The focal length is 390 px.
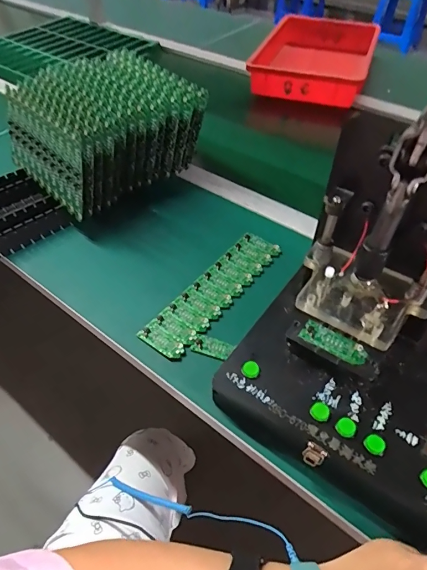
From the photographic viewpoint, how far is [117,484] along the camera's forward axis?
0.53 meters

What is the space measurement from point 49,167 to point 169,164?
170 mm

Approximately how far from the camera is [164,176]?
0.59m

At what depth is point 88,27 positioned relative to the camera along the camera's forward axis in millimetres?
1072

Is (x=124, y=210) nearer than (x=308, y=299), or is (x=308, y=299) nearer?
(x=308, y=299)

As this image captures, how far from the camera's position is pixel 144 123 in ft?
1.75

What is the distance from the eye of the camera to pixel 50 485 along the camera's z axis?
1048 mm

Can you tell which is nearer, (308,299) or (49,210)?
(308,299)

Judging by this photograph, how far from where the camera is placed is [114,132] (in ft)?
1.65

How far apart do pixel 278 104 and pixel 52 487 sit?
1113 millimetres

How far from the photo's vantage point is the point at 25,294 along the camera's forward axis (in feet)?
3.65

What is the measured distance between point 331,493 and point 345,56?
3.603 feet

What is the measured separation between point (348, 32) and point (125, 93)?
0.80 metres

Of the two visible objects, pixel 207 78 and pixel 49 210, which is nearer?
pixel 49 210

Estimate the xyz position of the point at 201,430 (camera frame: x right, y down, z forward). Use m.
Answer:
(-0.038, 0.476, 1.250)

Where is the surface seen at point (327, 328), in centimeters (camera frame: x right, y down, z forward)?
(10.8, 4.2, 37.1)

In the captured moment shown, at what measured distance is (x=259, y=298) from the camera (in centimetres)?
48.5

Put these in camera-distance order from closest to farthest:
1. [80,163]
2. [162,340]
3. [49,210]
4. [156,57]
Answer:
[162,340]
[80,163]
[49,210]
[156,57]

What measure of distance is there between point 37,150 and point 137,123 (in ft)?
0.50

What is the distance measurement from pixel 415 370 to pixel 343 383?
0.07 metres

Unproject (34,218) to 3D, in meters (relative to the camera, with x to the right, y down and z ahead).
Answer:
(-0.244, -0.090, 0.528)

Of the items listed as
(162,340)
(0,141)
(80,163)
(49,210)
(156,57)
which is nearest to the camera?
(162,340)

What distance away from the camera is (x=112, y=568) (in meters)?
0.29
